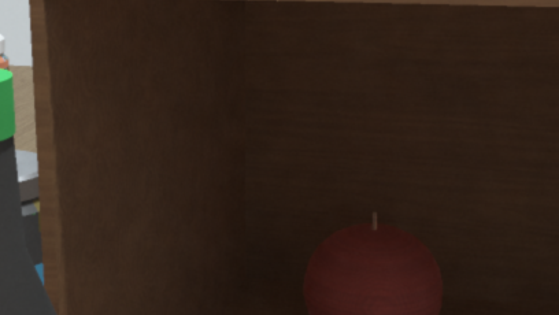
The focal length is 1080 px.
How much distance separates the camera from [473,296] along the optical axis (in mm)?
722

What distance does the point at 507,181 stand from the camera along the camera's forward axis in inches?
27.42

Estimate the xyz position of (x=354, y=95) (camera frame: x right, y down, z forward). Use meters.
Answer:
(0.048, -0.040, 0.701)

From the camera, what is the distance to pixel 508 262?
71.1 centimetres

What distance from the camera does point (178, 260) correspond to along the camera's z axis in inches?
22.99

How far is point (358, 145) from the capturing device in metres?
0.71

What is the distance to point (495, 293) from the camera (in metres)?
0.72

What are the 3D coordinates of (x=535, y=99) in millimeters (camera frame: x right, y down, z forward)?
(157, -36, 679)

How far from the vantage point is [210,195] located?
2.105ft

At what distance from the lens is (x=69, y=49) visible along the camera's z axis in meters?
0.41

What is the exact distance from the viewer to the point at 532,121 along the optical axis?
683mm

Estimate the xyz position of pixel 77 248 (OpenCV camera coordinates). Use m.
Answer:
(-0.082, 0.037, 0.436)
